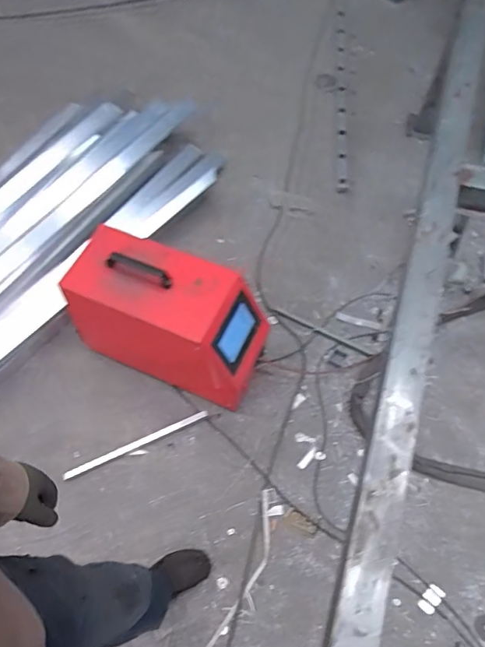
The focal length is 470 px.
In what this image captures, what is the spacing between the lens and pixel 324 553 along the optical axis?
1.268 m

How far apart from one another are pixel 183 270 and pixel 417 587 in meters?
1.081

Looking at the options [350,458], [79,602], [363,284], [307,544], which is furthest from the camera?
[363,284]

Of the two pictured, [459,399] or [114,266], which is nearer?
[114,266]

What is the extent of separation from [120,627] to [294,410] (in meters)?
0.897

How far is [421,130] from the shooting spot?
226.7 centimetres

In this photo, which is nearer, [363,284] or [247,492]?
[247,492]

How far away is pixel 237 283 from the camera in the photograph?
1.321 m

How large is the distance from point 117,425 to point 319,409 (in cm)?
64.2

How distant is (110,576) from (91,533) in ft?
1.921

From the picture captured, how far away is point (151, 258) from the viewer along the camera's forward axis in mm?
1302

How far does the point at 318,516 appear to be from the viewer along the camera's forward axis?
1.321 metres

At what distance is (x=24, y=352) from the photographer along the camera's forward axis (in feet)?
5.041

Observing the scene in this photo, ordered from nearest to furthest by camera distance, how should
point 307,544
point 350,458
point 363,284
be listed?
point 307,544 < point 350,458 < point 363,284

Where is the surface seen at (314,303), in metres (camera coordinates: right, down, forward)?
(0.243, -0.048, 1.724)

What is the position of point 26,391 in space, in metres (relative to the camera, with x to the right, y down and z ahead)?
(-0.724, 0.237, 1.478)

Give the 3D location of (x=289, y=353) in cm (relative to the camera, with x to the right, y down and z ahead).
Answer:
(14.6, 12.1, 161.5)

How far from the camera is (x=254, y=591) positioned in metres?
1.221

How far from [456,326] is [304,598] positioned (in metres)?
1.050

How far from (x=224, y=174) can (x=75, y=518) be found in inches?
57.18

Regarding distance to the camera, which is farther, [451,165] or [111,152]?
[111,152]

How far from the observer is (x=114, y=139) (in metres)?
1.922

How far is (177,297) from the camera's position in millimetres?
1320
